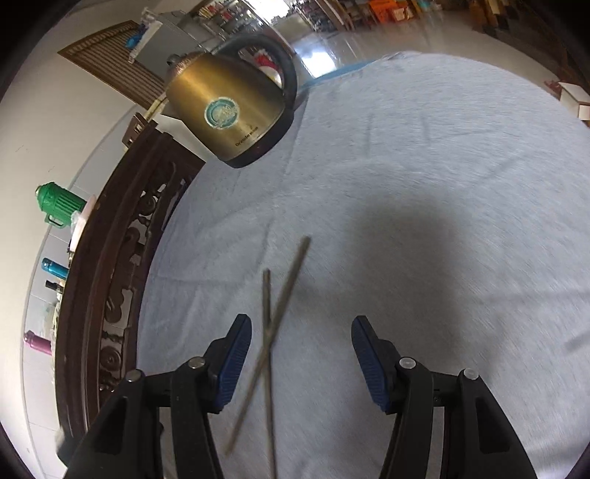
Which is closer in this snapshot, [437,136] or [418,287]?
[418,287]

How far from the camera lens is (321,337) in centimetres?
17.5

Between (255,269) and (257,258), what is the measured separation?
0.047ft

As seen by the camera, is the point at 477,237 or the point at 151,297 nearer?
the point at 477,237

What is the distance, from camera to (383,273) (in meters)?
0.166

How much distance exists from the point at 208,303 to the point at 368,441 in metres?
0.243

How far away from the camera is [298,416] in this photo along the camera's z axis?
15.7cm

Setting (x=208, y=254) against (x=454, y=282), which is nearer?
(x=454, y=282)

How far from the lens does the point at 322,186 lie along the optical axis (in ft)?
0.774

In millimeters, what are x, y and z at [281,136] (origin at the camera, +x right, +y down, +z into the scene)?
(-29, -204, 334)

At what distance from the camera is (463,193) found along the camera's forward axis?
14.5 cm

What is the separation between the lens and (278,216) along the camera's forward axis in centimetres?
25.8

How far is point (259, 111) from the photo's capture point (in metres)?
0.292

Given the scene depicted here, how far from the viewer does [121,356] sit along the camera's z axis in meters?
0.374

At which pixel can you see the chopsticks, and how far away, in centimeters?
(269, 331), 20.6 centimeters

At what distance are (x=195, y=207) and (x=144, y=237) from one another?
233mm

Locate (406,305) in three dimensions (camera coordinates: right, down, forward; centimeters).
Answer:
(7.6, 3.2, 14.7)

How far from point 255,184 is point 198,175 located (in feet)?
0.897
